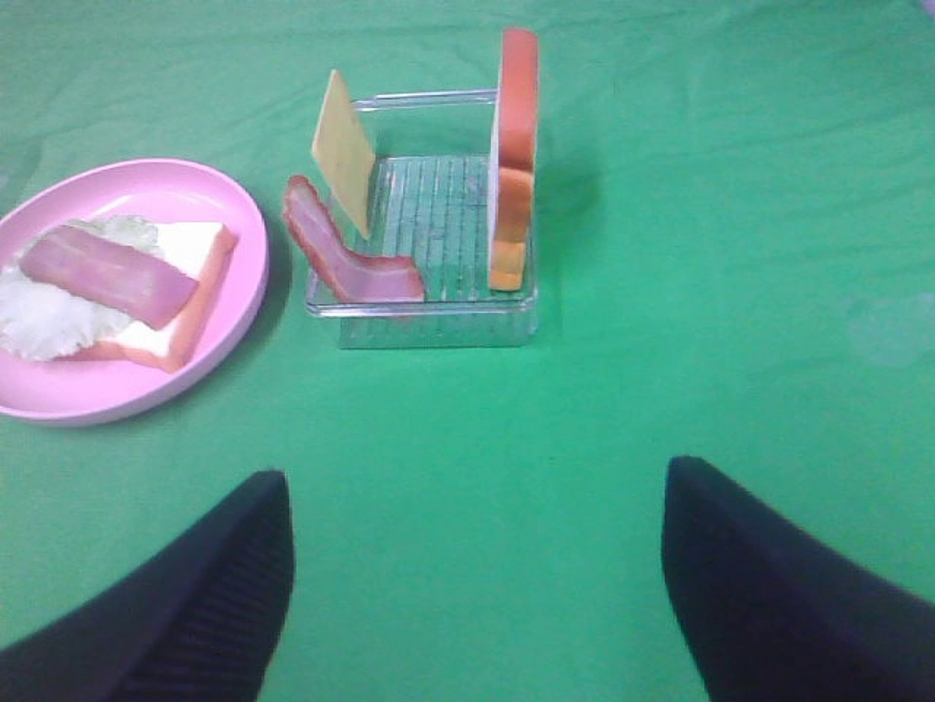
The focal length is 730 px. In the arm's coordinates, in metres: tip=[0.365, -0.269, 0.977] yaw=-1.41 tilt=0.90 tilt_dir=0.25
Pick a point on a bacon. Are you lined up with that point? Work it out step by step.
Bacon: pixel (102, 271)
Where the gripper would land, going straight down: (513, 672)
Gap right in the image ≈ -0.251 m
Gap up in the image ≈ 0.234 m
Image right, in the arm's axes = (cos(yaw), sin(yaw)) = (cos(-1.41), sin(-1.41)) = (0.160, -0.987)
Image up, in the arm's axes = (-sin(yaw), cos(yaw)) = (0.987, 0.160)
Move = gap right · image right + gap up · image up = -0.251 · (0.160, -0.987) + 0.234 · (0.987, 0.160) = (0.191, 0.285) m
Goal = tip + move = (0.365, -0.269) + (0.191, 0.285) = (0.556, 0.016) m
Length of the move = √(0.191² + 0.285²) = 0.343 m
Lined up (within 0.02 m)? 0.343 ≥ 0.02, so no
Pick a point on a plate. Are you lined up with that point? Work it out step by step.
Plate: pixel (63, 394)
Where the gripper would land, going straight down: (513, 672)
Gap right in the image ≈ -0.263 m
Gap up in the image ≈ 0.156 m
Image right, in the arm's axes = (cos(yaw), sin(yaw)) = (cos(-1.41), sin(-1.41)) = (0.160, -0.987)
Image up, in the arm's axes = (-sin(yaw), cos(yaw)) = (0.987, 0.160)
Move = gap right · image right + gap up · image up = -0.263 · (0.160, -0.987) + 0.156 · (0.987, 0.160) = (0.112, 0.285) m
Goal = tip + move = (0.365, -0.269) + (0.112, 0.285) = (0.477, 0.016) m
Length of the move = √(0.112² + 0.285²) = 0.306 m
Lined up (within 0.02 m)? 0.306 ≥ 0.02, so no
